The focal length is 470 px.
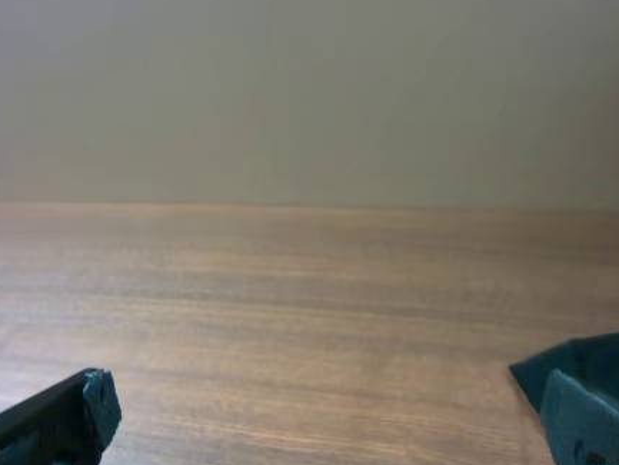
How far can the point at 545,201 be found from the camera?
1.897ft

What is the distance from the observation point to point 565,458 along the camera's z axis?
8.6 centimetres

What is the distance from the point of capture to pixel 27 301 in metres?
0.490

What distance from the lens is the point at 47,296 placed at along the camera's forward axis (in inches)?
19.51

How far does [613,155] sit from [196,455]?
0.548 metres

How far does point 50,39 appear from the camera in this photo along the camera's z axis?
2.009 feet

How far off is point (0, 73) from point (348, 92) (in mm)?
485

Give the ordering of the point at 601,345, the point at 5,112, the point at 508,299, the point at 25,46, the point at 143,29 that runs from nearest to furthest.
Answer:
the point at 601,345 < the point at 508,299 < the point at 143,29 < the point at 25,46 < the point at 5,112

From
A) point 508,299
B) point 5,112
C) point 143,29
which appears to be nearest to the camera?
point 508,299

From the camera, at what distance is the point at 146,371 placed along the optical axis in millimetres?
382

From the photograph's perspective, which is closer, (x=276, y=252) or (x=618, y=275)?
(x=618, y=275)

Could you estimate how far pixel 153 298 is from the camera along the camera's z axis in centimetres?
47.6

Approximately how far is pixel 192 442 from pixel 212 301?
0.165 meters

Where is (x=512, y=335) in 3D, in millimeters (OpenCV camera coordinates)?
(170, 86, 381)

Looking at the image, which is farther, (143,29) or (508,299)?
(143,29)

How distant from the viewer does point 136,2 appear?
0.565m

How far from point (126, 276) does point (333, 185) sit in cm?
28.2

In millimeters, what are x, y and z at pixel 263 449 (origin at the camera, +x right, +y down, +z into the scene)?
(-29, 141, 305)

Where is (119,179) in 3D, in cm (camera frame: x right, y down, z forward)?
(-28.0, -7.9, 69.6)

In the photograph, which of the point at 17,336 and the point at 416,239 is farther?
the point at 416,239

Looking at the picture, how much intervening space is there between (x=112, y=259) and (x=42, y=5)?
13.36 inches

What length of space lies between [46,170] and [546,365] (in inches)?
28.17

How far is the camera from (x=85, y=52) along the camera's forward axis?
61.1cm
